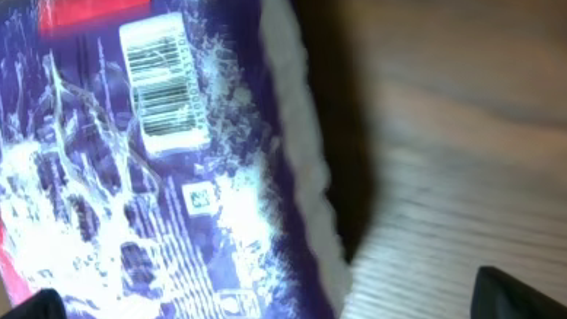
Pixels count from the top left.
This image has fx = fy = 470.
What is the depth value of the purple packet at <143, 147>? Give it in metres. Not visible? Then just say "n/a".

0.124 metres

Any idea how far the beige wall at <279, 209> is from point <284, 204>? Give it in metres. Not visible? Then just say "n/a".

n/a

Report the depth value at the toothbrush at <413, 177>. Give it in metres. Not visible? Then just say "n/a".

n/a

